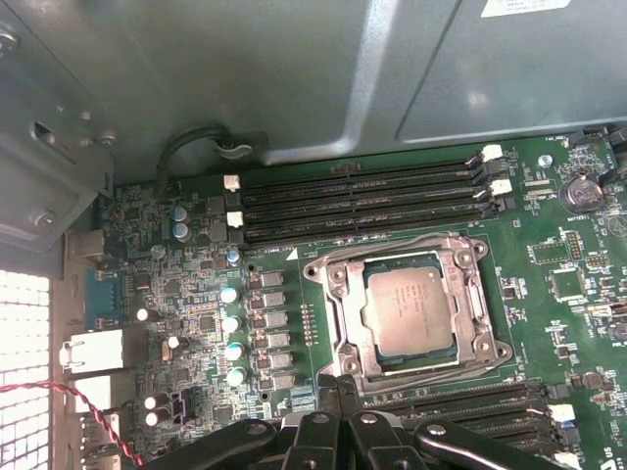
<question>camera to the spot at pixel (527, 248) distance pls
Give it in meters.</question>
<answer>About 0.216 meters.</answer>
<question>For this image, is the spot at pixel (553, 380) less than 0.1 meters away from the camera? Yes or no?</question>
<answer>No.</answer>
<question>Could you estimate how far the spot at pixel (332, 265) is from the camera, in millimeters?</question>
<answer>About 206 millimeters.</answer>
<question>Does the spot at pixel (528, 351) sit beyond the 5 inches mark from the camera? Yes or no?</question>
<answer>Yes.</answer>
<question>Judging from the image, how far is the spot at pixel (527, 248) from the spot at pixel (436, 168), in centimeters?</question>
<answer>About 6.8 centimeters.</answer>
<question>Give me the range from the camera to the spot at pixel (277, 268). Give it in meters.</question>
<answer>About 0.210 meters.</answer>
